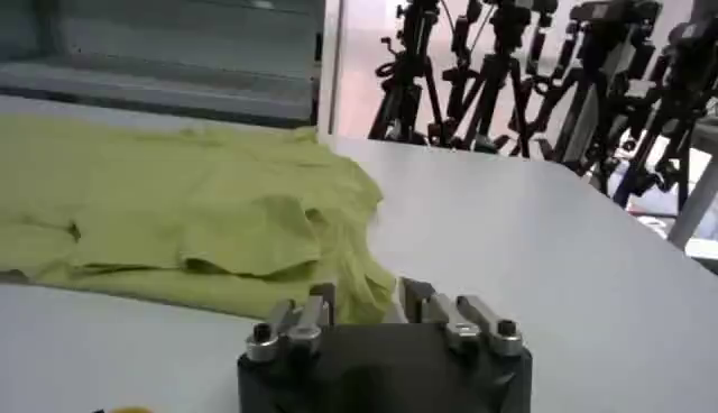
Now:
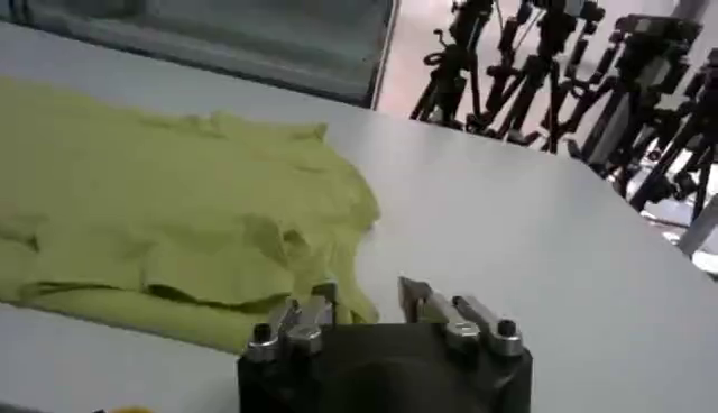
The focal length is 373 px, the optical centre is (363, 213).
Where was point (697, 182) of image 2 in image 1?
[678, 169]
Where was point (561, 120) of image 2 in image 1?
[529, 120]
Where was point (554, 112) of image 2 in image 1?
[520, 112]
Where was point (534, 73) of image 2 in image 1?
[494, 73]
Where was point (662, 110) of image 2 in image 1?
[633, 97]
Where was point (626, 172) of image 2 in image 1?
[604, 166]
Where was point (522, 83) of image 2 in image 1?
[482, 85]
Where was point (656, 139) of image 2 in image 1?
[629, 129]
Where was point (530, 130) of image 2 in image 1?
[497, 134]
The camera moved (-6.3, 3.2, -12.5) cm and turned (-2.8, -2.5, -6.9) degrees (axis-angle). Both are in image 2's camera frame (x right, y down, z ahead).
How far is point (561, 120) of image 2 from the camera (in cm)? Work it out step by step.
Same point in image 1: (529, 120)
Lens distortion: small
Corrected for the turn = (529, 120) rotated by (2.8, 2.5, 6.9) degrees = (563, 121)
Parallax in x = 563 - 561 = 2 px, too small to triangulate
Depth by eye ≈ 143.3 cm
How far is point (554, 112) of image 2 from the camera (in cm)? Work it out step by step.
Same point in image 1: (520, 112)
Lens distortion: small
Corrected for the turn = (520, 112) rotated by (2.8, 2.5, 6.9) degrees = (554, 111)
Parallax in y = 111 - 112 = -1 px, too small to triangulate
Depth by eye ≈ 123.6 cm
